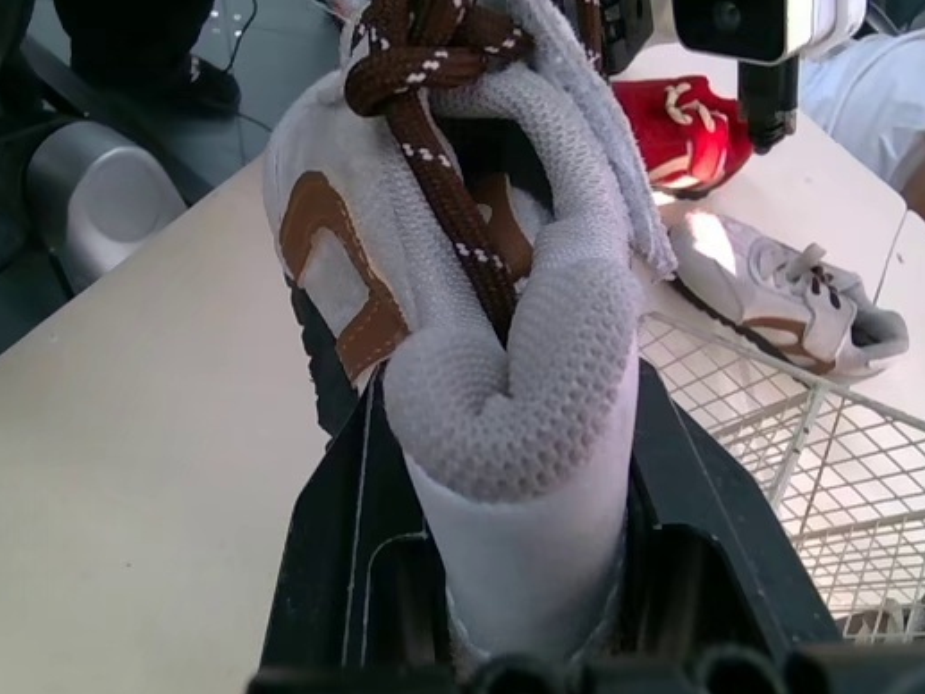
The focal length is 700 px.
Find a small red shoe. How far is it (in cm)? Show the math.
Pixel: (689, 129)
Opposite edges: (668, 79), (712, 189)
Apparent size = √((712 − 668)² + (189 − 79)²) = 118 px
Physical size ≈ 8.0 cm
Depth = focal length × physical size ÷ apparent size = 700 × 8.0 ÷ 118 = 47.5 cm
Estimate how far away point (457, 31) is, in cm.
7.6
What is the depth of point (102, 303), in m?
0.322
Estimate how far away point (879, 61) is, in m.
0.931
